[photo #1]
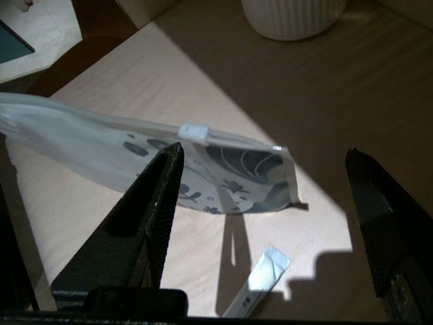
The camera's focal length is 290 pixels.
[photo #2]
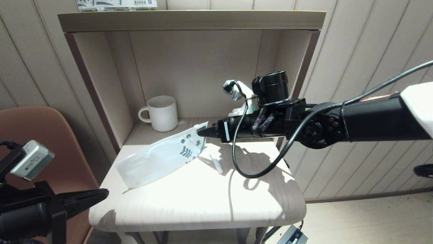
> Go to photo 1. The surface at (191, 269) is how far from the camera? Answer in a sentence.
The camera is 19.3cm from the surface at (191, 269).
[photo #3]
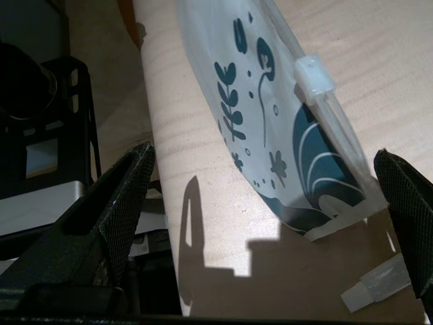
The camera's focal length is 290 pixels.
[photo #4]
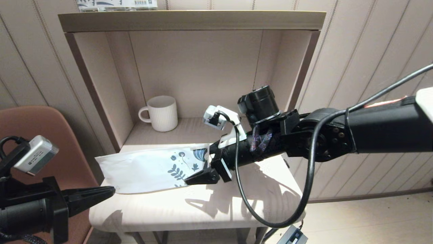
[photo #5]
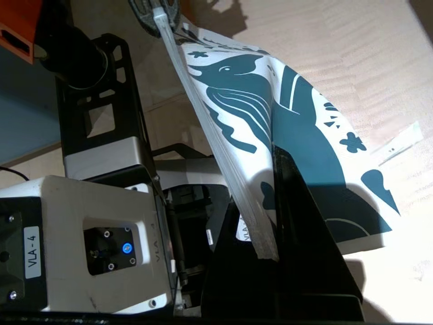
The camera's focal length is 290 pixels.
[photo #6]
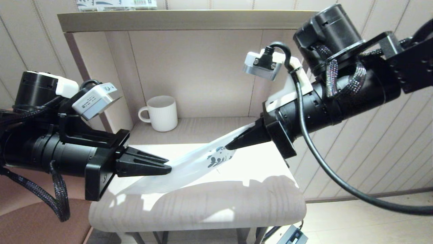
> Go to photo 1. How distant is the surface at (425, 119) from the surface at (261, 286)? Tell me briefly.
Around 15.1cm.
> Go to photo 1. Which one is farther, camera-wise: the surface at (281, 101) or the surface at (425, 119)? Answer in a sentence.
The surface at (281, 101), it's more distant.
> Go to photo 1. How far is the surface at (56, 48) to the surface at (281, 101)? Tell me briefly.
Roughly 169.3cm in a straight line.
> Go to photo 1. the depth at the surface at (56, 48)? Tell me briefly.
157.2cm, roughly.
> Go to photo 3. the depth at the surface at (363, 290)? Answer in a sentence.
The surface at (363, 290) sits about 13.3cm away.
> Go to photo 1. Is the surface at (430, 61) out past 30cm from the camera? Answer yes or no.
No.
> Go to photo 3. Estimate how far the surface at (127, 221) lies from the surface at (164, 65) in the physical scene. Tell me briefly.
Best guess: 15.6cm.
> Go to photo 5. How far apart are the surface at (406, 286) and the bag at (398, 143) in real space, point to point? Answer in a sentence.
They're about 11.9cm apart.
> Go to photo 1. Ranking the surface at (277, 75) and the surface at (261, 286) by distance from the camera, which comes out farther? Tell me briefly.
the surface at (277, 75)
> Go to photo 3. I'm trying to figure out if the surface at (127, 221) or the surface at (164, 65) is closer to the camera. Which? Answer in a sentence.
The surface at (127, 221) is nearer the lens.
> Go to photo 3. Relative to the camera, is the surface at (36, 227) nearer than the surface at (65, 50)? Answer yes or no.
Yes.
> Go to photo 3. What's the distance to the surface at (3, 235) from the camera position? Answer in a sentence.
It's about 41.0cm away.
